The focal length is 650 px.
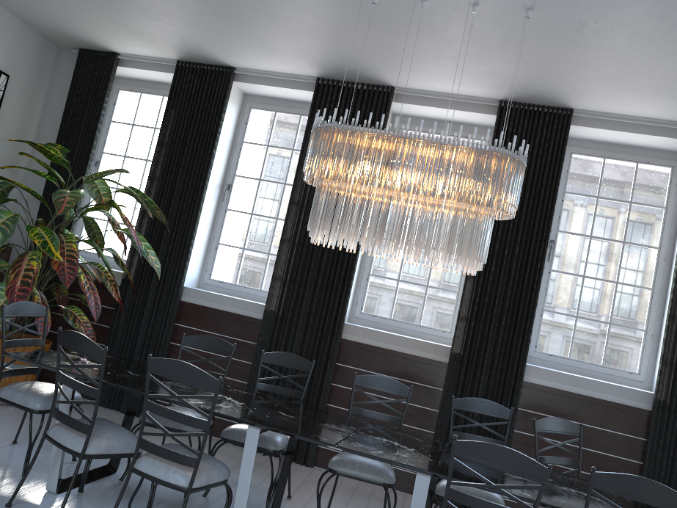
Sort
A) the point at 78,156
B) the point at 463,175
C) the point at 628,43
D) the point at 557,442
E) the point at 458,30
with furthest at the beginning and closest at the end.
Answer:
1. the point at 78,156
2. the point at 557,442
3. the point at 458,30
4. the point at 628,43
5. the point at 463,175

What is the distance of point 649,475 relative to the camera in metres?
4.80

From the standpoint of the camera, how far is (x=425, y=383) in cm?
535

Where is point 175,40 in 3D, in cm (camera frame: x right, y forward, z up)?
(-143, 567, 188)

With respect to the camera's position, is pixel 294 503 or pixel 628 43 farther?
pixel 294 503

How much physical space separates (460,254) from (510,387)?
2041mm

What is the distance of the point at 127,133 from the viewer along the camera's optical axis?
679 cm

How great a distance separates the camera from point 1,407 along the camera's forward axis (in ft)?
17.2

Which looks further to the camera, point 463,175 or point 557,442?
point 557,442

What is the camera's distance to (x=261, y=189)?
20.7 feet

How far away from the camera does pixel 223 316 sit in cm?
587

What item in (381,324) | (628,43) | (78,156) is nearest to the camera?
(628,43)

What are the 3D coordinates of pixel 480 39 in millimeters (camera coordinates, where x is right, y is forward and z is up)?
(958, 4336, 1452)

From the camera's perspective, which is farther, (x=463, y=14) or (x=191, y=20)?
(x=191, y=20)

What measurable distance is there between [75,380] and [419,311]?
320 cm

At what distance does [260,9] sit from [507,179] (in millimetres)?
2340

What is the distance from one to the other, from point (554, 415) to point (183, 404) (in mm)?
3012

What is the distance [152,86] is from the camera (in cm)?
676

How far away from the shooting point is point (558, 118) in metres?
5.29

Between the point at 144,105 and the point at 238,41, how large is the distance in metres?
1.87

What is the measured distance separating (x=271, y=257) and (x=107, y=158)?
2.14 meters

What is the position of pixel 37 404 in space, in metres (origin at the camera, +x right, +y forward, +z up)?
(-1.79, 3.93, -0.90)

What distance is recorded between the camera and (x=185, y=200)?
237 inches
